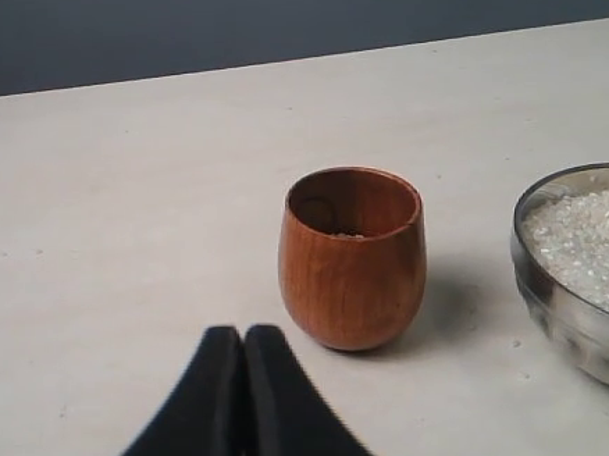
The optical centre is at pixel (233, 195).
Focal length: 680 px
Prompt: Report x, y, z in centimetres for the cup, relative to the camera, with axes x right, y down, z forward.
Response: 6.0, 3.3, 31.6

